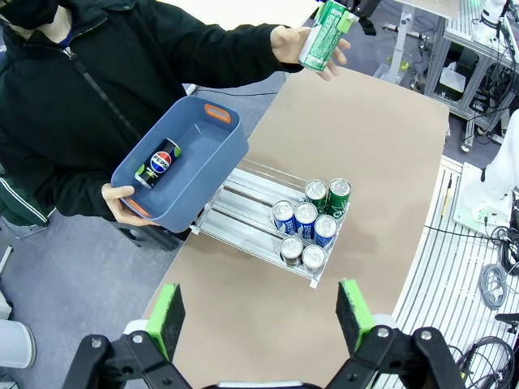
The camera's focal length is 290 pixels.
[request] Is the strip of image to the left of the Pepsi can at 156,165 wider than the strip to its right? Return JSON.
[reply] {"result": "no"}
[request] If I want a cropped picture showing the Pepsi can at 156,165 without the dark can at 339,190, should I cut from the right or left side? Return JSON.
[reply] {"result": "right"}
